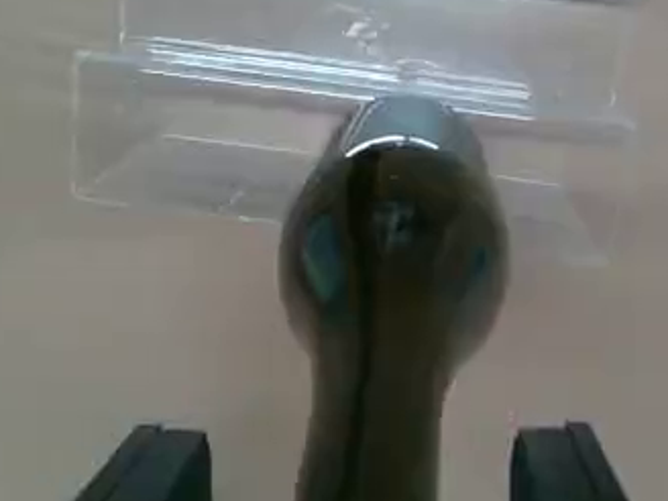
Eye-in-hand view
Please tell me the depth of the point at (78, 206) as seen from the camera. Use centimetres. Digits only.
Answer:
59.0
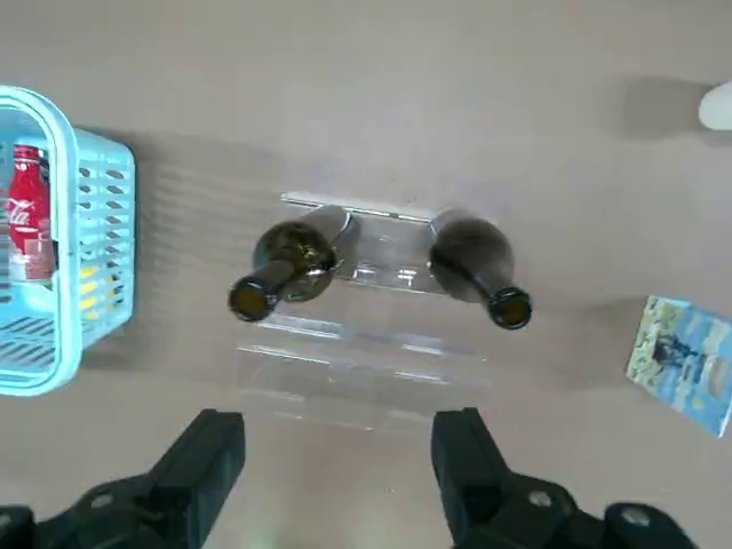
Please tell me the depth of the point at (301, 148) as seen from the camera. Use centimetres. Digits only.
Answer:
58.9
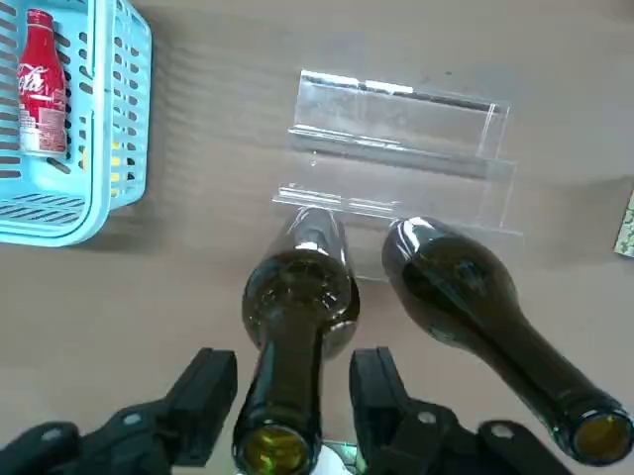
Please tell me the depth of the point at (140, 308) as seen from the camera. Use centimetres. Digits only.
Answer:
60.1
